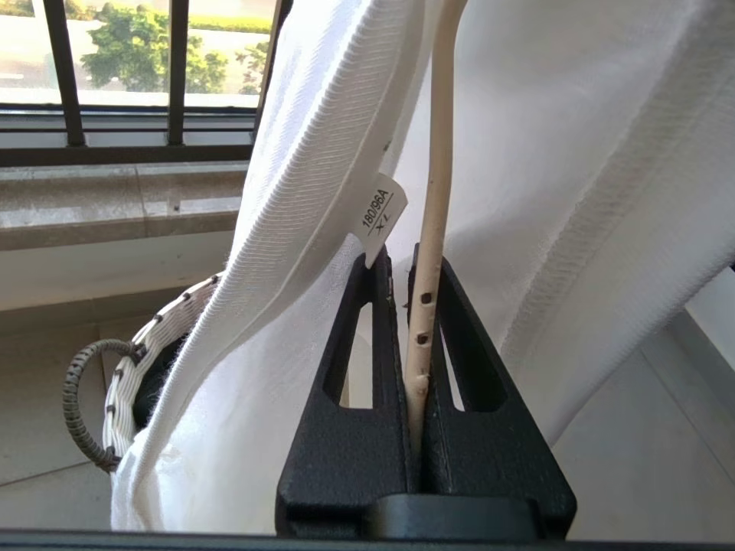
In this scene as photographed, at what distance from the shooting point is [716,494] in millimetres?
1163

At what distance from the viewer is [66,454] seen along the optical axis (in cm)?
76.4

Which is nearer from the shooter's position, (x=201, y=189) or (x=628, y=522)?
(x=201, y=189)

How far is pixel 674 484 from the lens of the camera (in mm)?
1131

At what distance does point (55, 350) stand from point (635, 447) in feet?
4.005

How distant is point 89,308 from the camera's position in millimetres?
861

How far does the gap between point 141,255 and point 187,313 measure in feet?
0.812

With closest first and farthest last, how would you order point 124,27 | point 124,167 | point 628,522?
point 124,27
point 124,167
point 628,522

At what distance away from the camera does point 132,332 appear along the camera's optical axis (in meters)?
0.898

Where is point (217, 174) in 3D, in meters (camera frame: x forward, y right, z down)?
(0.818, -0.247, -0.166)

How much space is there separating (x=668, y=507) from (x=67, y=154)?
1.329 metres

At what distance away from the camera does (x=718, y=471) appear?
1.202 metres

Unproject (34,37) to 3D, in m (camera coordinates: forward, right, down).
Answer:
(0.596, -0.406, -0.289)

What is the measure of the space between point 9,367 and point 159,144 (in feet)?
1.492

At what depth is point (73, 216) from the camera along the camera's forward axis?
0.689 metres

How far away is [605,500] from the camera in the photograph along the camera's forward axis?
1.044 metres

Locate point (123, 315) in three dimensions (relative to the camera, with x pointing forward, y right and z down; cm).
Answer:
(90.4, -44.9, 7.4)

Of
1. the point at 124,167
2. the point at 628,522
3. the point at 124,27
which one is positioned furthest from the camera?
the point at 628,522

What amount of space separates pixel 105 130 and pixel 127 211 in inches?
4.61

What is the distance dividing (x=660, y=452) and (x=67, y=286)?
4.231 ft

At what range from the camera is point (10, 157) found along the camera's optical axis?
2.129ft

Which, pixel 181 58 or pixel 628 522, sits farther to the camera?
pixel 628 522

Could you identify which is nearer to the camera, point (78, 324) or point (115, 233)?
point (115, 233)
